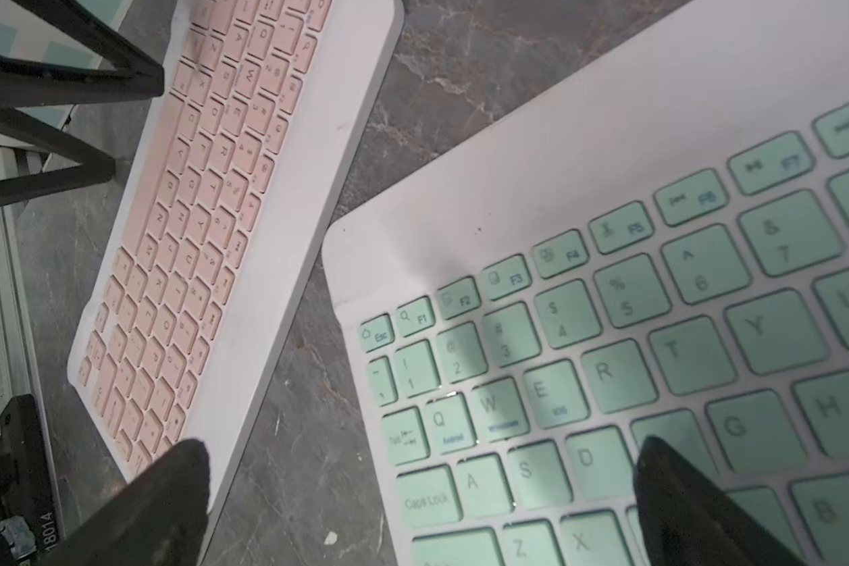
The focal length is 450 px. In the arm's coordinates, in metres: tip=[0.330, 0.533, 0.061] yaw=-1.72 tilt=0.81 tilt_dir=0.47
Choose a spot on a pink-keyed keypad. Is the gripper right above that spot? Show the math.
Pink-keyed keypad: pixel (217, 141)
Where the gripper would land: (499, 429)
Offset right in the image: about -0.135 m
Offset up in the image: about 0.102 m
Image right, in the arm's axes = (cos(yaw), sin(yaw)) = (cos(-1.72), sin(-1.72)) = (-0.149, -0.989)
Image up, in the arm's axes = (-sin(yaw), cos(yaw)) = (0.989, -0.149)
Move = offset right * image right + offset up * image up = -0.135 * (-0.149, -0.989) + 0.102 * (0.989, -0.149) = (0.121, 0.118) m
Target = tip + move = (0.330, 0.533) + (0.121, 0.118) = (0.451, 0.651) m
Length of the move = sqrt(0.121^2 + 0.118^2) = 0.169 m
Lined up (within 0.02 m)? 0.169 >= 0.02, so no
